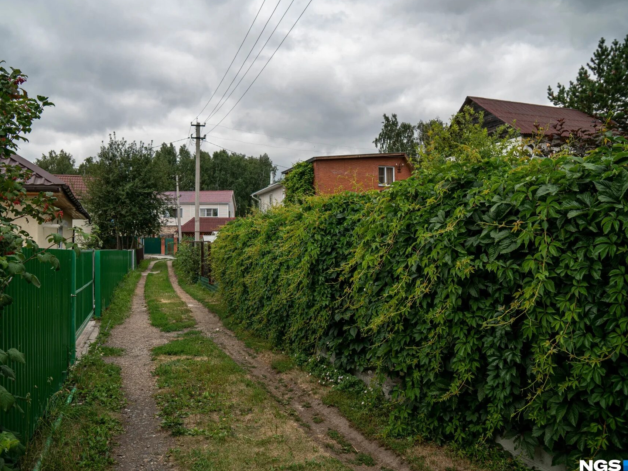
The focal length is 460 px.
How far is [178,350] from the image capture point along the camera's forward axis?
833cm

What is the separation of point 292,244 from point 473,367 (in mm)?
4234

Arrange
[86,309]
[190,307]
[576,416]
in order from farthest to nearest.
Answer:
[190,307] → [86,309] → [576,416]

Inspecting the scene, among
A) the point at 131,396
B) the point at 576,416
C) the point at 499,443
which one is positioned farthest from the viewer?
the point at 131,396

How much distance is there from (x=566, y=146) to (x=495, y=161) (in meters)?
0.54

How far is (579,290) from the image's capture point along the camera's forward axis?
3058 mm

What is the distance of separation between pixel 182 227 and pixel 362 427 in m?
60.0

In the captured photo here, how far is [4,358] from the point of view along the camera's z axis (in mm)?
2377

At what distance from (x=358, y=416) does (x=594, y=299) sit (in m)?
3.10

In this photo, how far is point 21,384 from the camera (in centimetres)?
380

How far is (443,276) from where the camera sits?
410 cm

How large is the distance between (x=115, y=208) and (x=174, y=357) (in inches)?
1044

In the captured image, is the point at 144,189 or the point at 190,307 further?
the point at 144,189

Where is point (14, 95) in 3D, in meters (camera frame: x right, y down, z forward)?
(-2.72, -1.27, 4.06)

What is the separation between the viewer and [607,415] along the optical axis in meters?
3.00

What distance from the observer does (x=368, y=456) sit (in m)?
4.41

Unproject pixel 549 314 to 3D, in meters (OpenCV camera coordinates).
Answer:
(1.64, 0.55, 3.26)

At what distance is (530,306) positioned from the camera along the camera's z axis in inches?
129

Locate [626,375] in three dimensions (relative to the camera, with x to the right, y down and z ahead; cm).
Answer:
(193, 87, 290)

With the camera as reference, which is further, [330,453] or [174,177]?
[174,177]

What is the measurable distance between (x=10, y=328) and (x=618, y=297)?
4.32 meters

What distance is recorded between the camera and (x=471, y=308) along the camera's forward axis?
12.9 feet

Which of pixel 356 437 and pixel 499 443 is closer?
pixel 499 443
